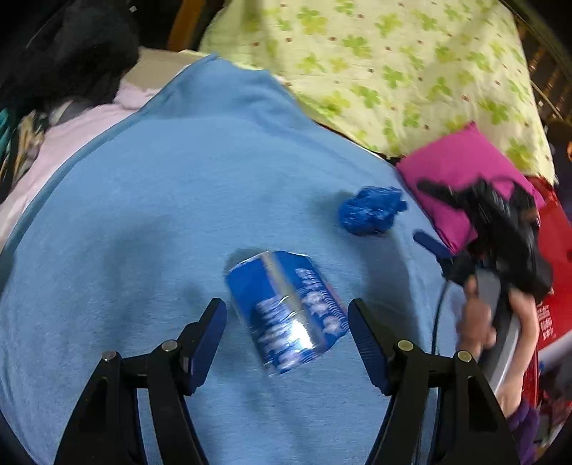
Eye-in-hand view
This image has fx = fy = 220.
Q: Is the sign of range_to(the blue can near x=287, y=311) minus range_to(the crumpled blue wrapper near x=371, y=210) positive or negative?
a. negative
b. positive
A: a
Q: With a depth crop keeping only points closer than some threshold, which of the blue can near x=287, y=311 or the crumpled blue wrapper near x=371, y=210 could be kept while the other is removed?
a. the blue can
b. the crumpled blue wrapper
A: a
